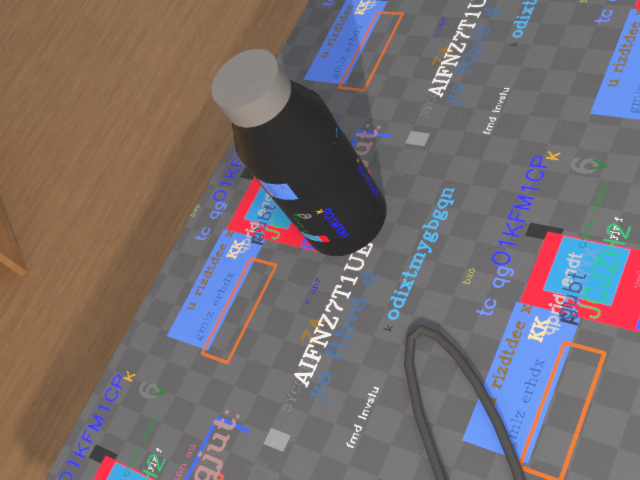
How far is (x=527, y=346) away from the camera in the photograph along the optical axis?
0.362m

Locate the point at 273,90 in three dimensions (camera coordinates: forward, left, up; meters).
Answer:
(0.342, 0.018, 0.059)

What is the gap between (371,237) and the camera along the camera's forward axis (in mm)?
419

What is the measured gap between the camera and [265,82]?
1.122 ft

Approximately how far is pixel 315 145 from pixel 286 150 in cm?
1.3

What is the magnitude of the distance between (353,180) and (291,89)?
0.186 feet

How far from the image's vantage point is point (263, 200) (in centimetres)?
46.2

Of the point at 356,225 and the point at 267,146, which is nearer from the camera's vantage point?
the point at 267,146

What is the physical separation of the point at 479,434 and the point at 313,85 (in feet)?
0.749

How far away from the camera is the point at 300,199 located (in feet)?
1.254

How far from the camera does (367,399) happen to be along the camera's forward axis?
0.379m

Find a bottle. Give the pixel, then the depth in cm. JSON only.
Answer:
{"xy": [299, 154], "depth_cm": 36.0}

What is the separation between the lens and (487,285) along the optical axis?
0.384 meters

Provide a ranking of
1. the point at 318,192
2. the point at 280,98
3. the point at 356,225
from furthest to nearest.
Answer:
the point at 356,225 > the point at 318,192 > the point at 280,98

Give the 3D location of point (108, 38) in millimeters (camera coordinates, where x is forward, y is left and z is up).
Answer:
(2015, 494, 471)

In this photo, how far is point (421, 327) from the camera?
15.02 inches

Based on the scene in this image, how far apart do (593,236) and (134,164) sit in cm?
147.7

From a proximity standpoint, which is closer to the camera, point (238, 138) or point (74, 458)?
point (238, 138)
